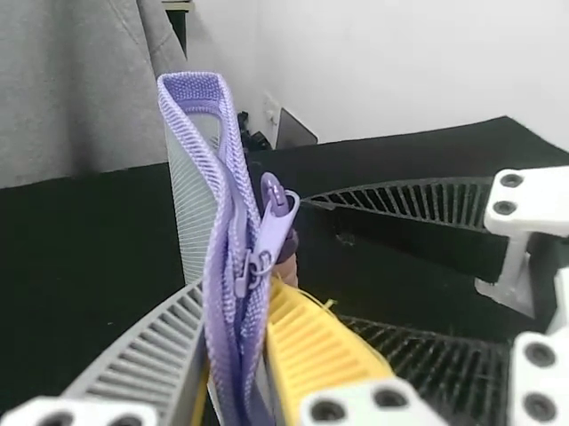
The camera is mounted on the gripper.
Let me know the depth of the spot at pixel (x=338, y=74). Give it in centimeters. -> Approximately 112.3 centimeters
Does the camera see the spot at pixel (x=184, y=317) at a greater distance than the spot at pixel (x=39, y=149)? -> No
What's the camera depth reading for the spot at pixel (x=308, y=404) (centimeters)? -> Approximately 7.6 centimeters
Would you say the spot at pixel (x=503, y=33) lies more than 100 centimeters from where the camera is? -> No
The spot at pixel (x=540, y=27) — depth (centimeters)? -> Approximately 61.1 centimeters
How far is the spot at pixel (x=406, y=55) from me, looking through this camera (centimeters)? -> Approximately 87.4 centimeters
